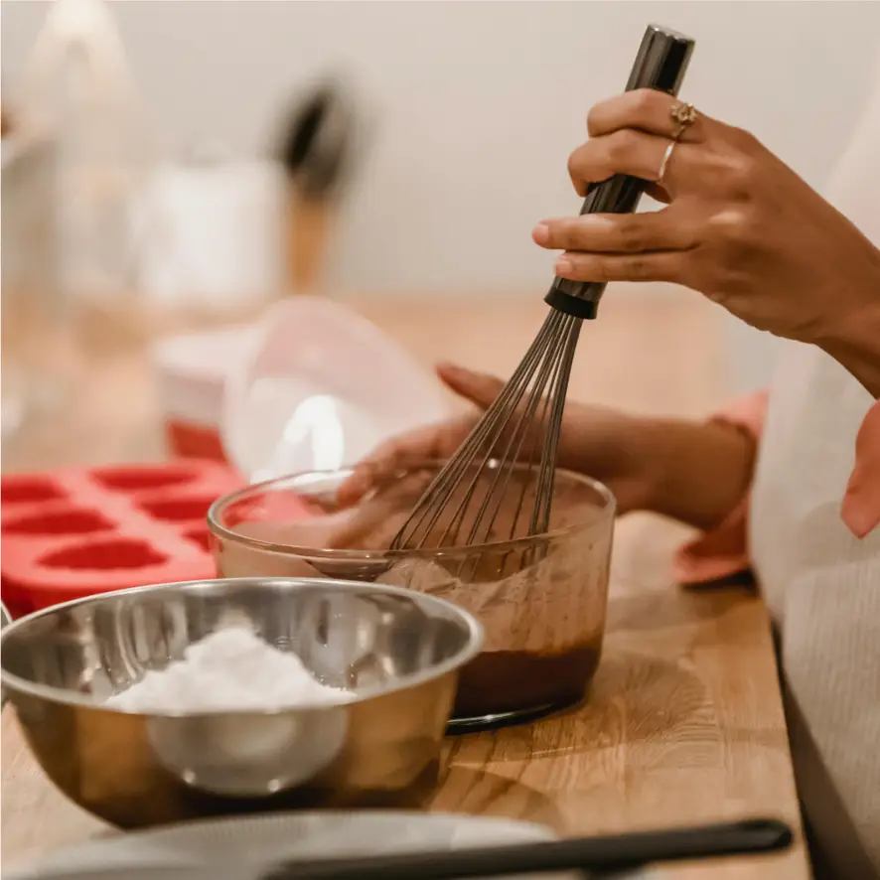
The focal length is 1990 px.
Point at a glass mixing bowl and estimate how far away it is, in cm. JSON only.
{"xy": [479, 579], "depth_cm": 85.5}
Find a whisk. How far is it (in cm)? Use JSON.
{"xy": [534, 386], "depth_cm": 90.1}
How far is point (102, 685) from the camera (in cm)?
81.6
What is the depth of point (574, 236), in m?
0.856
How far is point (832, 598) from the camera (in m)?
0.991
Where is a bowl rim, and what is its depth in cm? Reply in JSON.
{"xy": [403, 552], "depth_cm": 84.6}
